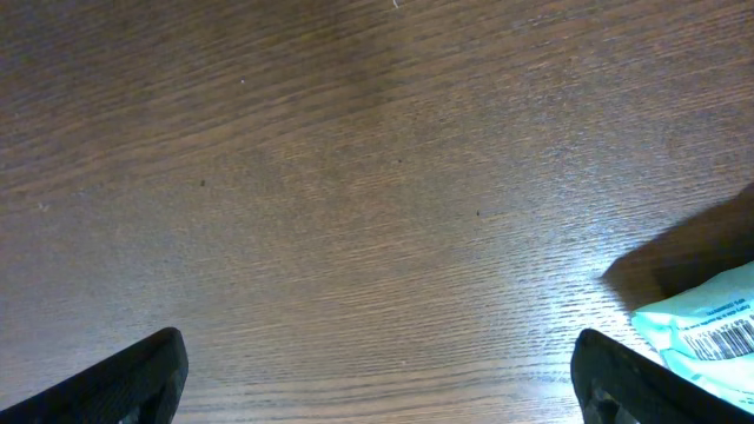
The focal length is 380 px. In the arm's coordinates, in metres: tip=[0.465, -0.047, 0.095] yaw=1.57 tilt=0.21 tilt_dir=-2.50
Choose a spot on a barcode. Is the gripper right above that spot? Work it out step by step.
Barcode: at (723, 343)
Spot straight below the gripper: (399, 228)
Gap right in the picture ≈ 0.132 m
Gap up in the picture ≈ -0.033 m
Picture right, in the arm's axes = (cos(yaw), sin(yaw)) = (cos(1.57), sin(1.57)) = (0.001, 1.000)
Picture up, in the arm's axes = (-sin(yaw), cos(yaw)) = (-1.000, 0.001)
Move = gap right × picture right + gap up × picture up = 0.132 × (0.001, 1.000) + (-0.033) × (-1.000, 0.001) = (0.033, 0.132) m
Target = tip + move = (0.465, -0.047) + (0.033, 0.132) = (0.498, 0.085) m
Length of the move = √(0.033² + 0.132²) = 0.136 m
Lined up (within 0.02 m)? 0.136 ≥ 0.02, so no
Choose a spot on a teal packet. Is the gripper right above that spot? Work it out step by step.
Teal packet: at (695, 325)
Spot straight below the gripper: (399, 228)
Gap right in the picture ≈ 0.125 m
Gap up in the picture ≈ -0.029 m
Picture right, in the arm's axes = (cos(yaw), sin(yaw)) = (cos(1.57), sin(1.57)) = (0.001, 1.000)
Picture up, in the arm's axes = (-sin(yaw), cos(yaw)) = (-1.000, 0.001)
Move = gap right × picture right + gap up × picture up = 0.125 × (0.001, 1.000) + (-0.029) × (-1.000, 0.001) = (0.029, 0.125) m
Target = tip + move = (0.465, -0.047) + (0.029, 0.125) = (0.494, 0.078) m
Length of the move = √(0.029² + 0.125²) = 0.128 m
Lined up (within 0.02 m)? 0.128 ≥ 0.02, so no
